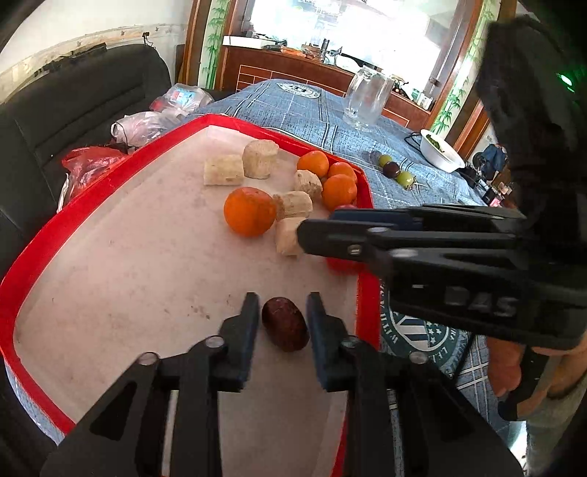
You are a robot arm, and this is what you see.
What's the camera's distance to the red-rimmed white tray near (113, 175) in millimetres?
130 mm.

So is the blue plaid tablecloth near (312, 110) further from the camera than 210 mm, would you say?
Yes.

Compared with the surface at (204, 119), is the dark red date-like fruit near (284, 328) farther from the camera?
No.

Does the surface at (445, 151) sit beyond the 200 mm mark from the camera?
Yes.

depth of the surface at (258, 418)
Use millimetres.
89 mm.

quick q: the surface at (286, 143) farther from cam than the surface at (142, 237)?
Yes.

